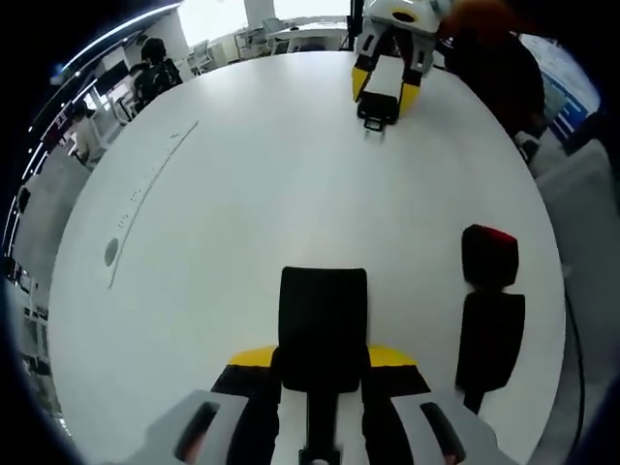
How far from the camera would you say point 418,228 is? Reply in plain English. Maybe 6.4 in.
How far from the camera would you say point 370,333 is? Reply in plain English. Maybe 5.3 in.
How far from the camera would you say point 319,82 is? Reply in plain English. Maybe 11.3 in.
How far from the camera would you say point 294,223 is? Reply in plain English. Maybe 6.8 in.
